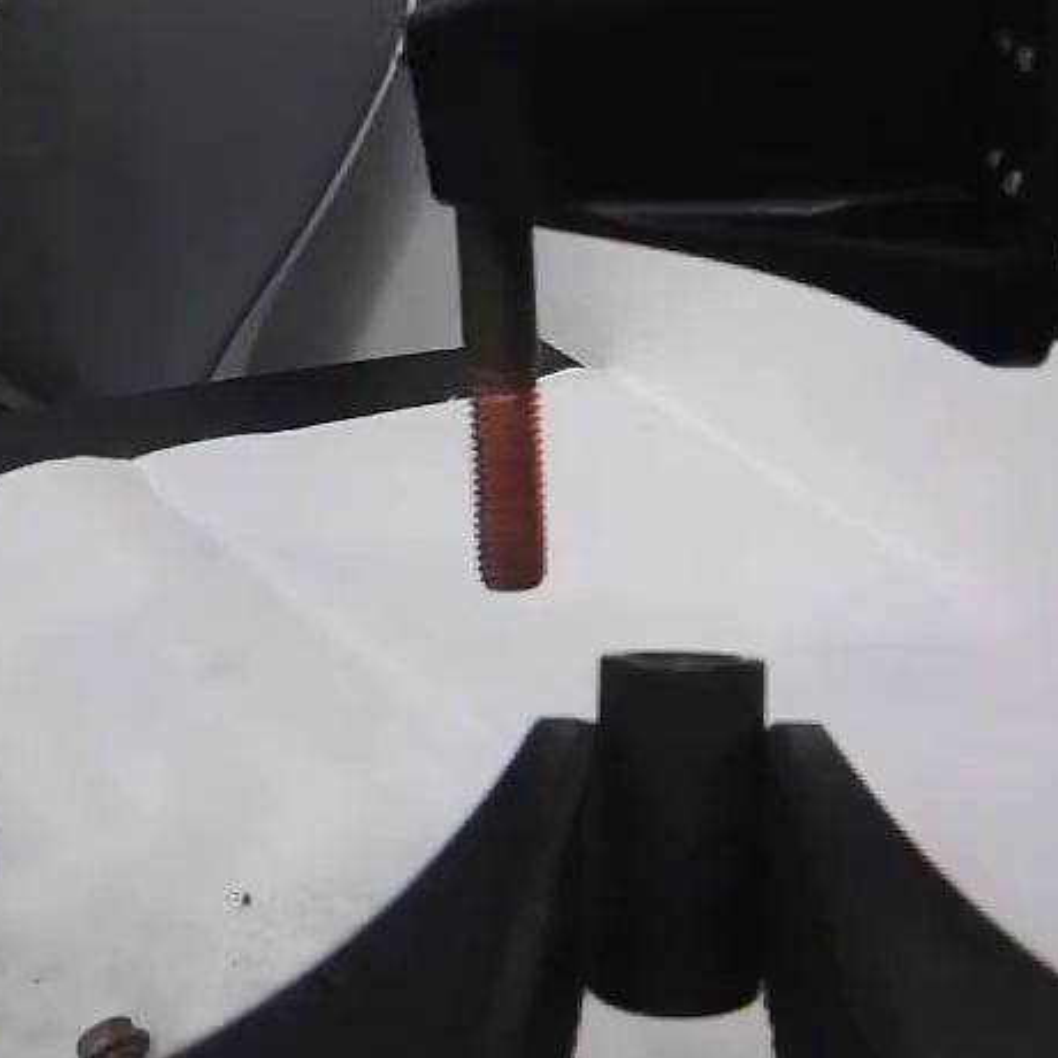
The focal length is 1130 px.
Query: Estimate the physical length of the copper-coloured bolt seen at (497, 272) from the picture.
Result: 4.5 centimetres.
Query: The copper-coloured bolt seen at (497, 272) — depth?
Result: 13.3 centimetres.
